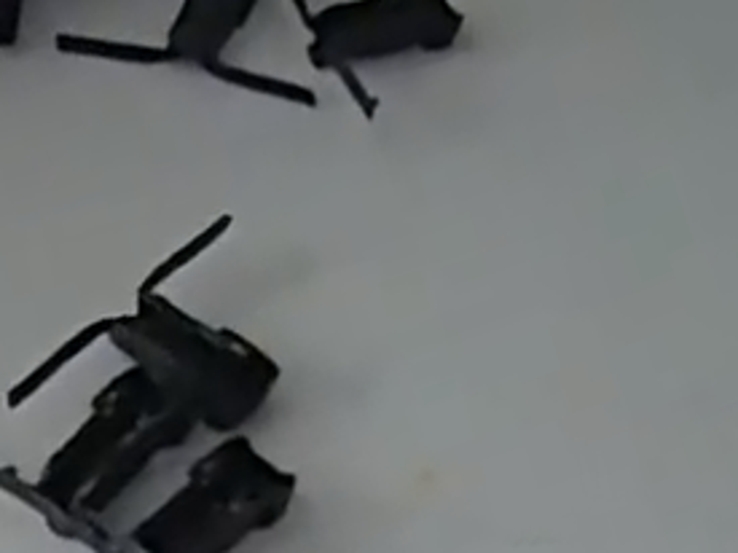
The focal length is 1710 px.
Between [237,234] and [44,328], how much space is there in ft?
0.202

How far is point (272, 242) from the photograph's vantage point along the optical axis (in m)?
0.477

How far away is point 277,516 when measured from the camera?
1.362 ft

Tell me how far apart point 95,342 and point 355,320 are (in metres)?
0.070

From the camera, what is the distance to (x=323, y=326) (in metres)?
0.459

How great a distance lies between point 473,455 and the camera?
0.435 m

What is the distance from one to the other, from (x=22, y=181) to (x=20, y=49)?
2.24 inches

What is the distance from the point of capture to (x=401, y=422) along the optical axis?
17.30 inches

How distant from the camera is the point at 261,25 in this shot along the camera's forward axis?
21.49 inches

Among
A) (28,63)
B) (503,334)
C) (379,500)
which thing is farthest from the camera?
(28,63)

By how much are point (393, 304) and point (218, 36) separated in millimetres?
124

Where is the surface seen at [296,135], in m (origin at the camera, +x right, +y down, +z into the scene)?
(-0.022, -0.042, 0.514)

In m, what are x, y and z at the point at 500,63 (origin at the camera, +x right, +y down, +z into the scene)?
(0.042, -0.068, 0.552)

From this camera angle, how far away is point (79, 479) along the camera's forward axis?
0.408 m

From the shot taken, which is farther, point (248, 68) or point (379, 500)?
point (248, 68)

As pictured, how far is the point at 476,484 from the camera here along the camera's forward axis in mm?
430

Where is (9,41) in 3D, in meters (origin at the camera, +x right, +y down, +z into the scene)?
(-0.115, -0.075, 0.536)

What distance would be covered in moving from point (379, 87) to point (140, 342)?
0.435ft

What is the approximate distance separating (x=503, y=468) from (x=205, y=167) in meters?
0.129

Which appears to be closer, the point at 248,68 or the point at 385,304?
the point at 385,304

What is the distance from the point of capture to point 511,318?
0.472 meters

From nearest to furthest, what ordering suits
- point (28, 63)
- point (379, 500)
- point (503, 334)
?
1. point (379, 500)
2. point (503, 334)
3. point (28, 63)

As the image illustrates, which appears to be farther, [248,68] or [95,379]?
[248,68]
